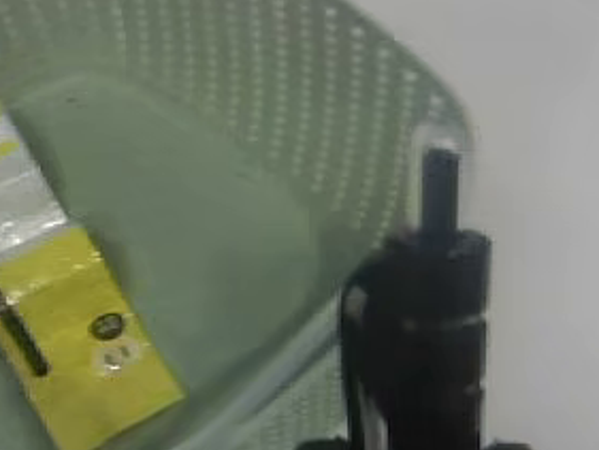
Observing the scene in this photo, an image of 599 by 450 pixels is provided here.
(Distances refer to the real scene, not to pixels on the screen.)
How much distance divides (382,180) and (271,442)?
10.7 cm

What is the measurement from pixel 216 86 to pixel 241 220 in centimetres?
5.0

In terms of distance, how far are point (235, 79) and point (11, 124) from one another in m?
0.077

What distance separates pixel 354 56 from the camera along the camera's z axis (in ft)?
1.013

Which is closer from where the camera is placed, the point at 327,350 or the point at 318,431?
the point at 327,350

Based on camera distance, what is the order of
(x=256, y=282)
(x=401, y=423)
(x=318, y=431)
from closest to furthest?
1. (x=401, y=423)
2. (x=318, y=431)
3. (x=256, y=282)

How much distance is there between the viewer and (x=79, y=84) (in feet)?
1.336

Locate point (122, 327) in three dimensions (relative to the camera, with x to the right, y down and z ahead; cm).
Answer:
(-5.6, 3.2, 33.8)

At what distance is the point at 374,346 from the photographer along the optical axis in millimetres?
106

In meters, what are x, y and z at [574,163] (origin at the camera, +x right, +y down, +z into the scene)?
(0.101, -0.023, 0.377)

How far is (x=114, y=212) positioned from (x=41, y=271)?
47mm

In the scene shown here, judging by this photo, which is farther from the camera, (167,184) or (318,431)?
(167,184)

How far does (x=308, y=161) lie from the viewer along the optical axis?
36.0 cm

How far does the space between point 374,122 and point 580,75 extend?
12.3cm

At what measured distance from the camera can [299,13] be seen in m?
0.320

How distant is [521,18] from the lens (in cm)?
42.2

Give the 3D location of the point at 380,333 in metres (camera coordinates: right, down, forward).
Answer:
(0.008, 0.011, 0.105)

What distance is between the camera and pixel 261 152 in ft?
1.232

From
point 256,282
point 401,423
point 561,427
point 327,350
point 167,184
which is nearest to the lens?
point 401,423

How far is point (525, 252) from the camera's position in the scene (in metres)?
0.355

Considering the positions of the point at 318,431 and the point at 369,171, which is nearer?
the point at 318,431

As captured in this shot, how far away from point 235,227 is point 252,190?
0.053 ft

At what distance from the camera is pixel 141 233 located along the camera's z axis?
0.367 m
